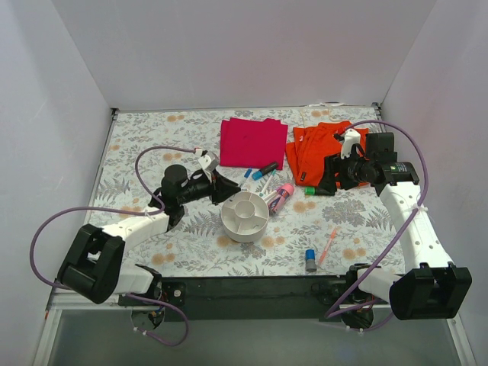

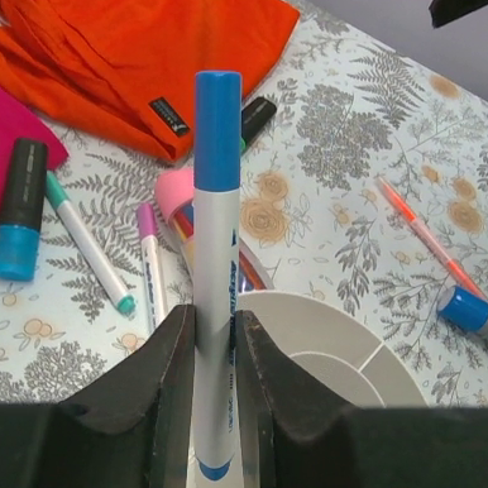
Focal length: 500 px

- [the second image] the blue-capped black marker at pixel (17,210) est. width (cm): 2.5
